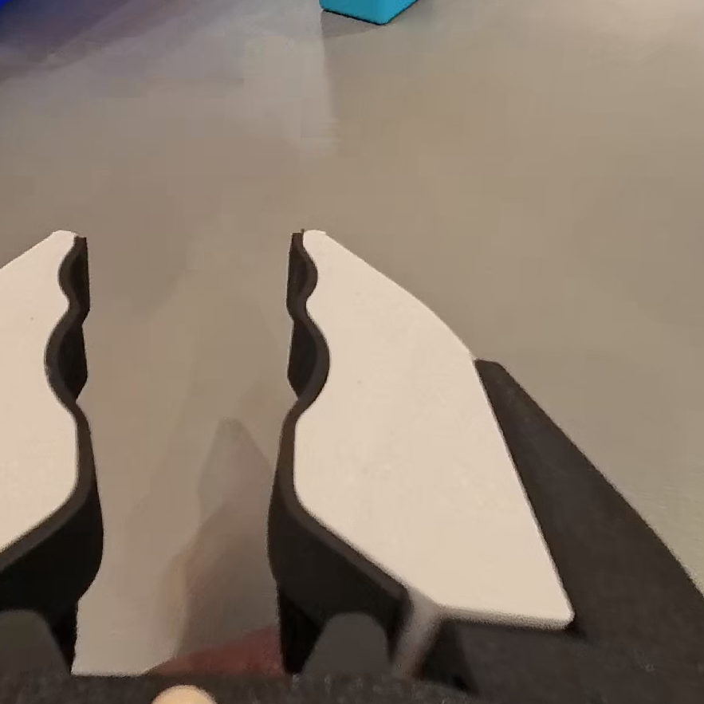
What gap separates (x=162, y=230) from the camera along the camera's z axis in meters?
0.234

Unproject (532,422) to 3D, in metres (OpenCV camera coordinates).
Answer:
(0.021, 0.008, 0.092)

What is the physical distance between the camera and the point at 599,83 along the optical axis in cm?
27.3

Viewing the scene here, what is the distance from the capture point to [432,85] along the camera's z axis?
0.914 ft

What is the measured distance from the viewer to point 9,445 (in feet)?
0.234

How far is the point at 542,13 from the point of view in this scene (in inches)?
12.06

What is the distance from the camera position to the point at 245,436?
185mm

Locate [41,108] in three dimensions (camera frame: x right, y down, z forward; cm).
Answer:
(-15.8, -12.5, 28.8)

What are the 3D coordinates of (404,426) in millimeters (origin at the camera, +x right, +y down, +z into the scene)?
(5, 9, 87)

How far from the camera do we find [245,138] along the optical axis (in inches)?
10.44

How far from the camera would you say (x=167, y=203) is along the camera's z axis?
24.3 cm

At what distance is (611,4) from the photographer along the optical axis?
1.004 feet
